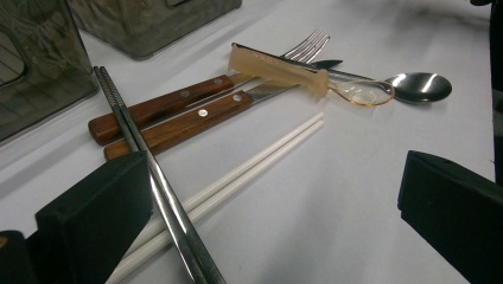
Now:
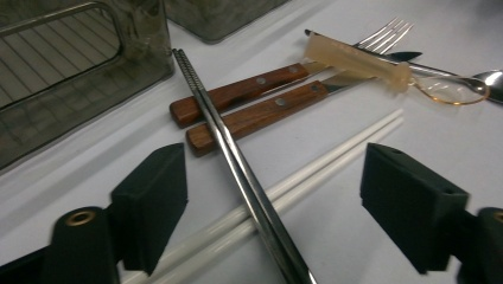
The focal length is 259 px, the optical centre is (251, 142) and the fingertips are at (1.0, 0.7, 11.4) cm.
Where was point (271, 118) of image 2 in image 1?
[193, 130]
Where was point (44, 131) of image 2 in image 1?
out of view
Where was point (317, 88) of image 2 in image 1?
[240, 97]
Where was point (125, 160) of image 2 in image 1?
[37, 182]
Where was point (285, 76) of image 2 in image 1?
[210, 88]
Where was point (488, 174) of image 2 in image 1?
[396, 167]
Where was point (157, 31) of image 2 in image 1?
[70, 50]
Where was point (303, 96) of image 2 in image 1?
[225, 106]
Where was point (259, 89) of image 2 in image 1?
[183, 102]
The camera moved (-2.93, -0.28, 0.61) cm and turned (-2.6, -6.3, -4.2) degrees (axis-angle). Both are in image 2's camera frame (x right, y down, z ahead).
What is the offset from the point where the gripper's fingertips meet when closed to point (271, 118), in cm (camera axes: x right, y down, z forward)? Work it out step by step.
In image 1: (193, 130)
Lens distortion: small
Without the rotation = (193, 130) rotated by (2.6, 6.3, 4.2) degrees = (224, 115)
Parallax in x = 224 - 271 = -47 px
Pixels from centre = 224 - 251 = -27 px
Depth = (focal length * move right - pixels from centre * move ahead) / parallax = (259 * (-2.93) - (-27) * 0.61) / (-47) = (-758.87 - (-16.47)) / (-47) = -742.4 / (-47) = 15.8 cm
Right of the camera = (x - centre x) * depth / focal length = (271 - 251) * 15.8 / 259 = 1.2 cm
Down from the camera = (y - centre y) * depth / focal length = (118 - 142) * 15.8 / 259 = -1.5 cm
From the fingertips = (right, down, depth) - fingertips = (1.2, -1.5, 15.8) - (1.0, 0.7, 11.4) = (0.2, -2.2, 4.4) cm
Between the fingers? no
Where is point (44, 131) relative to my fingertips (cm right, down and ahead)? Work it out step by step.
In image 1: out of view, so can't triangulate
Depth by eye ≈ 13.4 cm
Right of the camera ≈ -10.9 cm
Down from the camera ≈ -0.6 cm
From the fingertips = (right, down, depth) - fingertips = (-10.9, -0.6, 13.4) - (1.0, 0.7, 11.4) = (-11.9, -1.3, 2.0) cm
Between the fingers? no
